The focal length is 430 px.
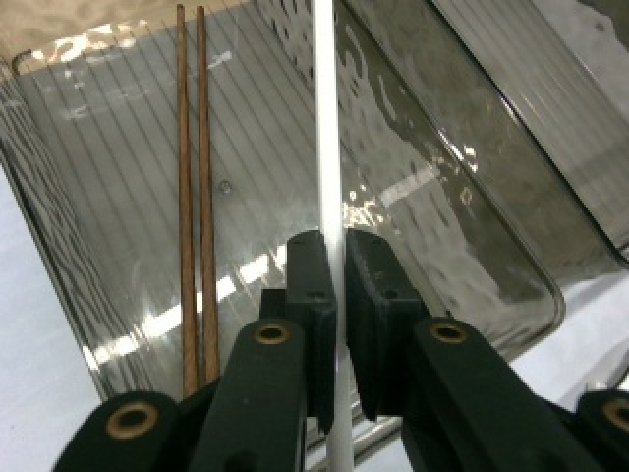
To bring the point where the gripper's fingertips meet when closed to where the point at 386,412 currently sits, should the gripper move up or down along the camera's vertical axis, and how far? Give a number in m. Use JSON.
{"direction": "down", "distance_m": 0.025}

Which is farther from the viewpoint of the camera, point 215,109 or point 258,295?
point 215,109

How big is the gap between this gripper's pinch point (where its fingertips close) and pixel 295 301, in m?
0.04

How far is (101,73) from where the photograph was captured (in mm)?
240

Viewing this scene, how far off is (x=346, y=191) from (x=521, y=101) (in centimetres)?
14.0

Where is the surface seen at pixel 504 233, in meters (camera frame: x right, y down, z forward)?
(0.073, -0.001, 0.168)

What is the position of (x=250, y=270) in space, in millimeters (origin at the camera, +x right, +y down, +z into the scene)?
(-33, 18, 219)

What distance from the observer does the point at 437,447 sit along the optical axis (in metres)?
0.06

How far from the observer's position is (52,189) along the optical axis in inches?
7.59

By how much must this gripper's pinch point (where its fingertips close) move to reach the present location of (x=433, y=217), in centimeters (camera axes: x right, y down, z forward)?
(5.1, -1.6, 9.0)

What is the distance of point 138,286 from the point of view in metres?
0.21

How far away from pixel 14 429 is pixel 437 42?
259 millimetres

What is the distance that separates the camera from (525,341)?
154 millimetres

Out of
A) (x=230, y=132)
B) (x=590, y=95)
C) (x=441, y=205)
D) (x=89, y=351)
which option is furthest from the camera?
(x=590, y=95)

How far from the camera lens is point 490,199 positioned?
16.9 cm

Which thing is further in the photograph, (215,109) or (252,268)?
(215,109)

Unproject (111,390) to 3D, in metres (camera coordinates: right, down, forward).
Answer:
(-0.063, 0.048, 0.129)

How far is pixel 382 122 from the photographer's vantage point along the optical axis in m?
0.21

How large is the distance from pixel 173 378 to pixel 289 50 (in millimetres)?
196

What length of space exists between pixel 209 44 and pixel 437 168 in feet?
0.54

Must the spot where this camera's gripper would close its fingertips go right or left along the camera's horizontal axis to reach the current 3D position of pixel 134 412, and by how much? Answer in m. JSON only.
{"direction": "left", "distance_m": 0.030}

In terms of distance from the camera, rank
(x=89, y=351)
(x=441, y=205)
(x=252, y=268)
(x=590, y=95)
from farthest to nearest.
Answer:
(x=590, y=95), (x=252, y=268), (x=441, y=205), (x=89, y=351)

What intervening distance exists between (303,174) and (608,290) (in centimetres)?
18.9

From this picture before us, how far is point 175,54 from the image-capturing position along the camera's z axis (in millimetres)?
251

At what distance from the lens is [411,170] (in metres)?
0.20

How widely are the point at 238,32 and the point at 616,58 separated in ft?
0.79

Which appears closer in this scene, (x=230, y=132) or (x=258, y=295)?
(x=258, y=295)
